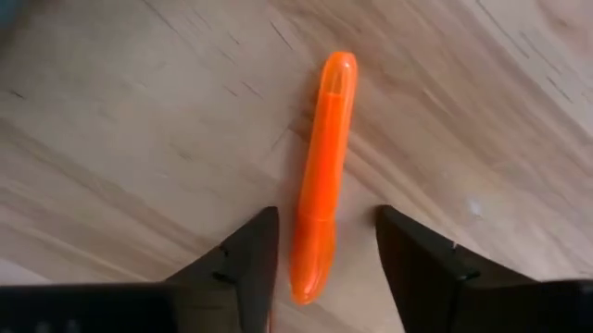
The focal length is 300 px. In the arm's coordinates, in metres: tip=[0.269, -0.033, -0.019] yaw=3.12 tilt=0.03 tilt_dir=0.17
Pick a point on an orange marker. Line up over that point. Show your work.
Orange marker: at (322, 176)
Spot straight below the gripper: (331, 217)
Error right in the picture ≈ -0.003 m
Error up in the picture ≈ 0.021 m
Picture right, in the arm's axes = (cos(yaw), sin(yaw)) = (cos(3.12), sin(3.12)) = (-1.000, 0.022)
Picture up, in the arm's axes = (-sin(yaw), cos(yaw)) = (-0.022, -1.000)
Move = error right × picture right + error up × picture up = -0.003 × (-1.000, 0.022) + 0.021 × (-0.022, -1.000) = (0.003, -0.021) m
Target = tip + move = (0.269, -0.033) + (0.003, -0.021) = (0.272, -0.054) m
Length of the move = √(0.003² + (-0.021)²) = 0.021 m
Already lined up (within 0.02 m)? 0.021 ≥ 0.02, so no
